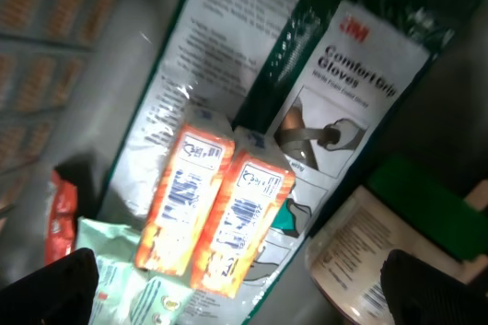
Prompt: Looking at the fingertips, which is closer: the green cap or the orange-and-white plastic-wrapped Kleenex tissue twin-pack at (201,157)?
Response: orange-and-white plastic-wrapped Kleenex tissue twin-pack

Prompt: Checking: how far is the pale green packet from my camera right now in millimeters? Roughly is fine.
Response: 183

Prompt: What's the image-vertical offset of the pale green packet from the gripper's line in the wrist camera in millimeters? Roughly is fine. Use signs: + is up.
Response: -85

